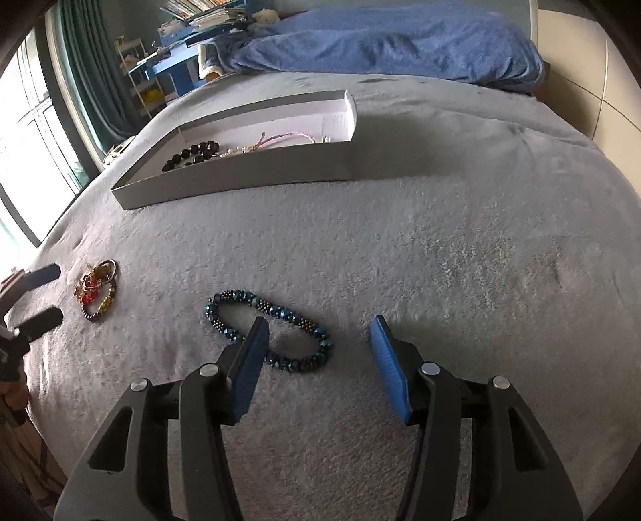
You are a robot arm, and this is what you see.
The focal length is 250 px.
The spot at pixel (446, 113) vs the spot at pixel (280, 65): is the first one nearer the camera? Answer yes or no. yes
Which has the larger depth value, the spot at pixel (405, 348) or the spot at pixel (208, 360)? the spot at pixel (208, 360)
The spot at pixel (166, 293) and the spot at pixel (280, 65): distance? roughly 97.4 cm
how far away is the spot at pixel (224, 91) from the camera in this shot roughly 62.8 cm
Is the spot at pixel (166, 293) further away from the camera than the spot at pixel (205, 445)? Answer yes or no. yes
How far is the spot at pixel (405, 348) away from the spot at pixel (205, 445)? roughly 7.8 cm
